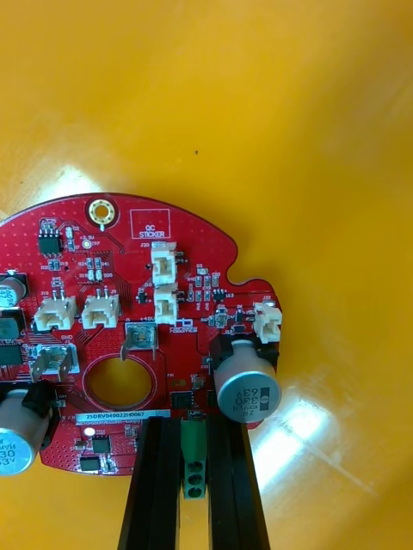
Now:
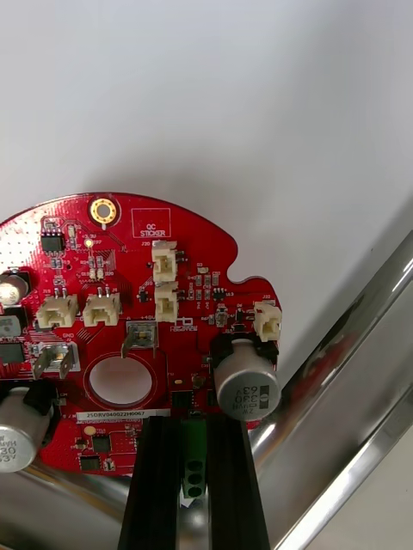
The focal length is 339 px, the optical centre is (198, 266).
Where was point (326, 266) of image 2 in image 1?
out of view
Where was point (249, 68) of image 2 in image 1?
out of view
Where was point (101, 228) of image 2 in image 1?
moved
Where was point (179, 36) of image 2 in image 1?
out of view
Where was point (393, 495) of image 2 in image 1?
out of view
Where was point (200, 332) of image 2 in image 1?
moved
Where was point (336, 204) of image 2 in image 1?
out of view
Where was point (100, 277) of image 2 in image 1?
moved
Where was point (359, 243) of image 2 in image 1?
out of view
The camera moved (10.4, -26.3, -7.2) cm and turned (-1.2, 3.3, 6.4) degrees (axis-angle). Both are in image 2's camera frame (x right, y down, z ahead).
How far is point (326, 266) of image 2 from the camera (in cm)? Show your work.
Same point in image 1: out of view, so can't triangulate
Depth by eye ≈ 12.8 cm
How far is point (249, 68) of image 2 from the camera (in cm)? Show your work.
Same point in image 1: out of view, so can't triangulate
Depth by eye ≈ 11.0 cm
